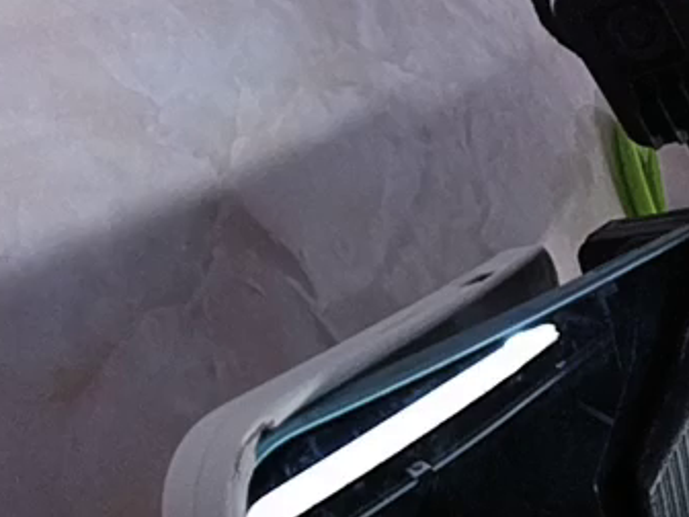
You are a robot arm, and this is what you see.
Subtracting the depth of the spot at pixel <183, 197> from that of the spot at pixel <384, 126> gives 73 mm.
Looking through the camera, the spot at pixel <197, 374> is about 145 mm away.
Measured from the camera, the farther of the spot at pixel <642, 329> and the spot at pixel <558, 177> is the spot at pixel <558, 177>.
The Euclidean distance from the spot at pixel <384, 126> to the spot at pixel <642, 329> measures 119 mm.
